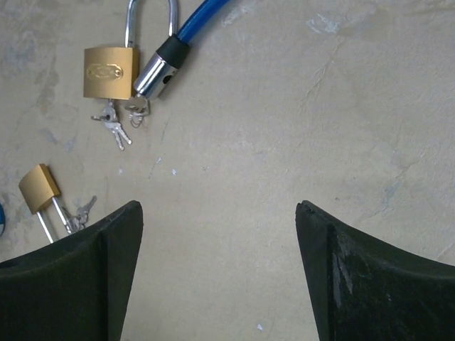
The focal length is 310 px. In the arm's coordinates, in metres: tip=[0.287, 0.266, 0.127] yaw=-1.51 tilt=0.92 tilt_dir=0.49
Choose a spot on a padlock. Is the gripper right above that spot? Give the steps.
Padlock: pixel (38, 185)
Where the gripper would land: (289, 182)
Gap right in the picture ~ -0.312 m
Gap up in the picture ~ -0.017 m
Picture right, in the arm's axes = (cos(yaw), sin(yaw)) = (cos(-1.51), sin(-1.51)) = (0.061, -0.998)
Picture up, in the arm's axes = (-sin(yaw), cos(yaw)) = (0.998, 0.061)
Move = gap right * picture right + gap up * picture up = -0.312 * (0.061, -0.998) + (-0.017) * (0.998, 0.061) = (-0.036, 0.310) m
New position = tip + move = (0.287, 0.266) + (-0.036, 0.310) = (0.251, 0.576) m
Distance to move = sqrt((-0.036)**2 + 0.310**2) = 0.312 m
Lined up (within 0.02 m)? 0.312 >= 0.02, so no
